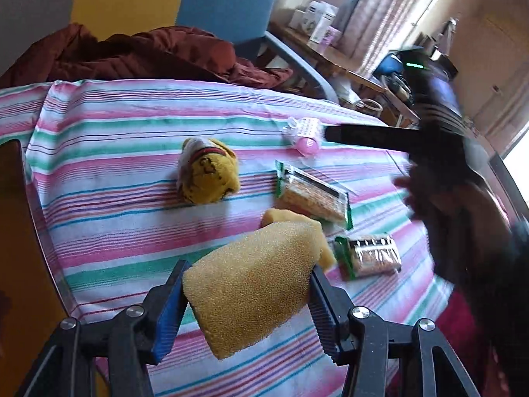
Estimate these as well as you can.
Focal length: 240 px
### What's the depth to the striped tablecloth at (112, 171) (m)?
Estimated at 0.211 m.

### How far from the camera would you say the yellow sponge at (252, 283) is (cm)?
About 9.8 cm.

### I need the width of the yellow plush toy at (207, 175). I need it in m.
Maybe 0.057 m.

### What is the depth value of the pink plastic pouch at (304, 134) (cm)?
Close to 33.2 cm.

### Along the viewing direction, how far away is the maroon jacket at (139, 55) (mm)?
Its depth is about 366 mm.

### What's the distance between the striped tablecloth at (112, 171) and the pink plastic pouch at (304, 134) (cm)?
Roughly 25.9 cm.

